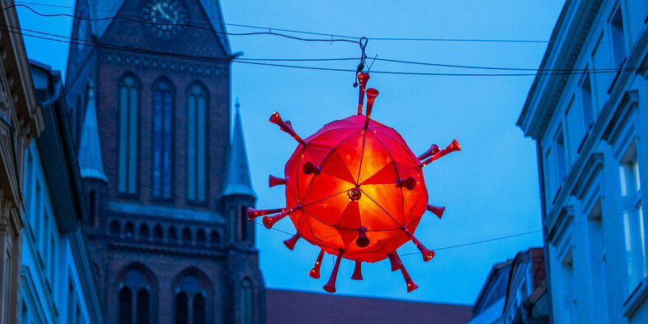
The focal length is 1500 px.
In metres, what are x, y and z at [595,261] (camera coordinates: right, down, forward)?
(4.17, 1.53, 23.06)

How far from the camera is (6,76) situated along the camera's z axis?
2317 cm

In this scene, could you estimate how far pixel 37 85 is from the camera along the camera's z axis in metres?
27.7

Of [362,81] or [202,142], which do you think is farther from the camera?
[202,142]

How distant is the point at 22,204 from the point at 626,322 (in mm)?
9906

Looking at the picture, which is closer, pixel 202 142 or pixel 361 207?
pixel 361 207

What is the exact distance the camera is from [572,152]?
24.6 meters

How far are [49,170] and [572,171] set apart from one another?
35.8ft

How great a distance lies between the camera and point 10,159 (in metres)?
22.9

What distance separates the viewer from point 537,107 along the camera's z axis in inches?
1040

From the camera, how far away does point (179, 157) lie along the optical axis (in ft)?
257

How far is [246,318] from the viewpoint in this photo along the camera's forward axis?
74.1 metres

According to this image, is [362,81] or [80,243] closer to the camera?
[362,81]

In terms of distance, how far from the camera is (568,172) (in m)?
25.0

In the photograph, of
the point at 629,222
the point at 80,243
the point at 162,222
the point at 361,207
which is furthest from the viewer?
the point at 162,222

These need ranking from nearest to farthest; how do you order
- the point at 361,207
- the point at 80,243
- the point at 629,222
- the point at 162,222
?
the point at 361,207 < the point at 629,222 < the point at 80,243 < the point at 162,222

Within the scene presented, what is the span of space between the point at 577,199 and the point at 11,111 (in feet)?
30.0

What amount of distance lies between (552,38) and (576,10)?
160 centimetres

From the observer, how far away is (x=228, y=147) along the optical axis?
79793mm

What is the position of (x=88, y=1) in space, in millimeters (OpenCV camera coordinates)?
(-12388, -8479, 78820)

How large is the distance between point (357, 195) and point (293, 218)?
0.73 m

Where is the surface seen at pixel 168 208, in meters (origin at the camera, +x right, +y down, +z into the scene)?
(-7.96, 2.40, 76.78)

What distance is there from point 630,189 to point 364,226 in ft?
28.5
